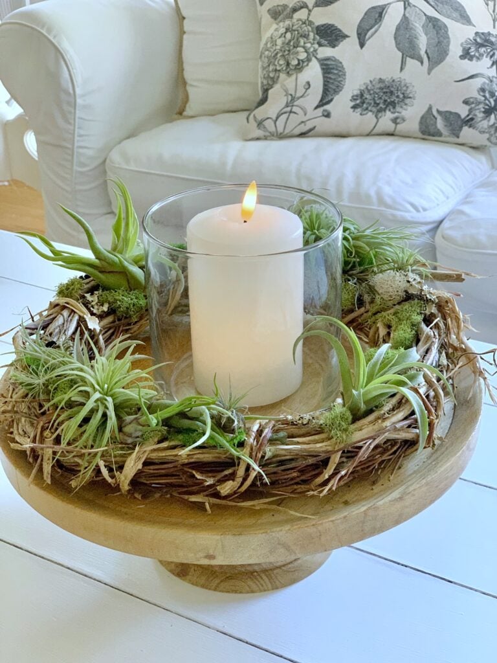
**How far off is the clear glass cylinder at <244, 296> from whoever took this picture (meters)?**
0.718 m

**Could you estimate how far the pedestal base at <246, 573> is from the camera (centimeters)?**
75.4 cm

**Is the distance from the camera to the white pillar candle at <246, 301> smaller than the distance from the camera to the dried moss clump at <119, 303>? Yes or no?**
yes

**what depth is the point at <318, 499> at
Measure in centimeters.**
66.1 cm

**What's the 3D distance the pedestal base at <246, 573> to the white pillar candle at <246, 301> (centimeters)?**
18.7 cm

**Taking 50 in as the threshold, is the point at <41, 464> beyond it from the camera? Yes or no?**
no

